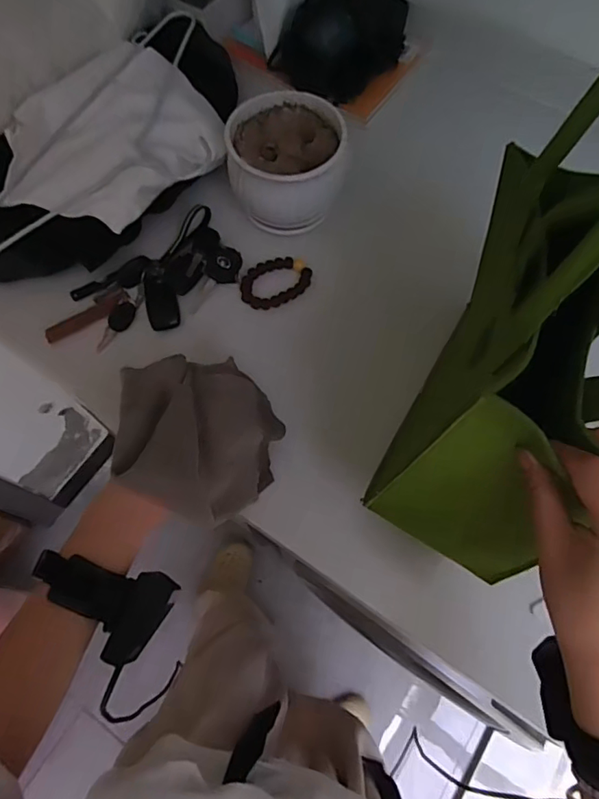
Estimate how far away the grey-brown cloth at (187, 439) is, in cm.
48.1
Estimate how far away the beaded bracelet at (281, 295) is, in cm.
62.3
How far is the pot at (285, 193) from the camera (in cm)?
62.0
